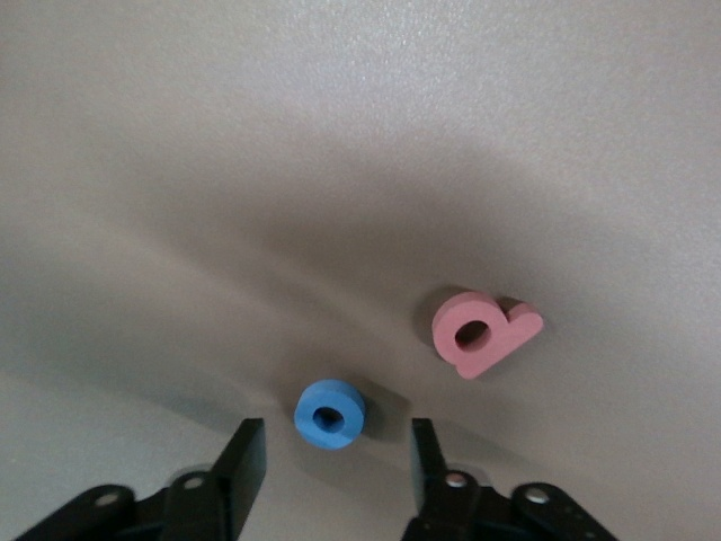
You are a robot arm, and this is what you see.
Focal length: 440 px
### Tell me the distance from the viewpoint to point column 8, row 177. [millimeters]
139 mm.

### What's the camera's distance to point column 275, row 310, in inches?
5.9 in.

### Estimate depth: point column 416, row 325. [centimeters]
14.9 cm.

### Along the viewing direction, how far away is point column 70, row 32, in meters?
0.125 m.

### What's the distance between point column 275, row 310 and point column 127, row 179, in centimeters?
6.3 cm.

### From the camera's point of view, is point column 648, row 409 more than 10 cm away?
Yes.

